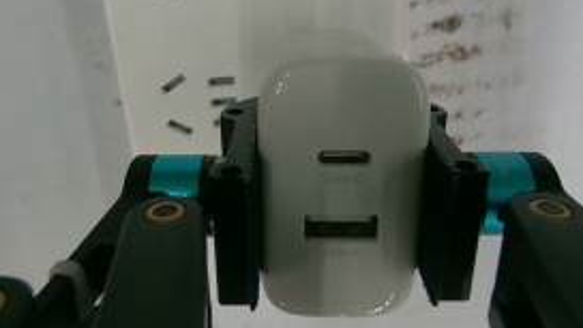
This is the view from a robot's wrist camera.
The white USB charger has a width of 1.2 inches.
